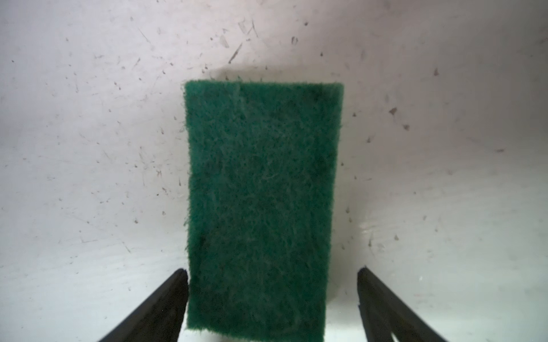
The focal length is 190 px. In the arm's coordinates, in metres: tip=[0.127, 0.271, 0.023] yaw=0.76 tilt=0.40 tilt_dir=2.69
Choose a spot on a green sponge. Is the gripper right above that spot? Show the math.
Green sponge: at (261, 201)
Where the gripper would land: (271, 278)
Offset right in the picture ≈ -0.003 m
Offset up in the picture ≈ 0.037 m
Picture right, in the arm's axes = (cos(yaw), sin(yaw)) = (cos(0.76), sin(0.76)) = (0.725, 0.689)
Picture up, in the arm's axes = (-sin(yaw), cos(yaw)) = (-0.689, 0.725)
Move = offset right × picture right + offset up × picture up = -0.003 × (0.725, 0.689) + 0.037 × (-0.689, 0.725) = (-0.028, 0.025) m
Goal = tip + move = (0.127, 0.271) + (-0.028, 0.025) = (0.099, 0.296) m
Length of the move = √((-0.028)² + 0.025²) = 0.038 m
Lined up (within 0.02 m)? 0.038 ≥ 0.02, so no
